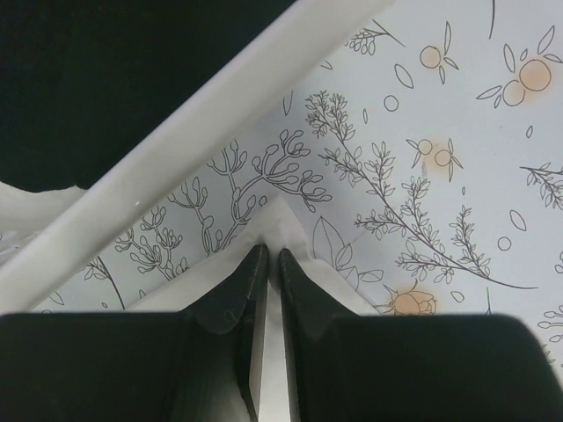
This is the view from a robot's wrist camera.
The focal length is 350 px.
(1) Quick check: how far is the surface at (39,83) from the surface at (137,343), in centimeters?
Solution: Roughly 11.1 cm in a straight line.
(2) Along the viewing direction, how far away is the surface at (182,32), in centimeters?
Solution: Around 10.6 cm.
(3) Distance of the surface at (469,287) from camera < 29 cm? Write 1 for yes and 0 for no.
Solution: 1
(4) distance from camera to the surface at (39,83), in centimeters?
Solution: That's 10.7 cm.
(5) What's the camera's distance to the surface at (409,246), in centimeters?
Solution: 15.1 cm, roughly.
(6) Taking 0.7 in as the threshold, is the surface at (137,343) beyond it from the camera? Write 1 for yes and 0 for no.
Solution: 1
